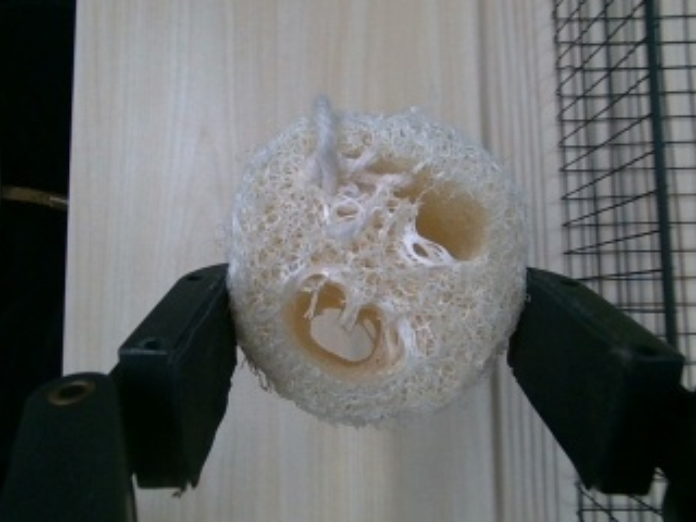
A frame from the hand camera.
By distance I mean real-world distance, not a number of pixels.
### Distance of the spot at pixel 355,44 relative to the spot at pixel 118,283?
About 168mm apart.

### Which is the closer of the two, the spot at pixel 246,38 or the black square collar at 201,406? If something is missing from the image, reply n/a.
n/a

### At which pixel can you see a pale round loofah slice, and how far away, in millimetres? If something is missing from the image, reply n/a.
373,283, 83mm

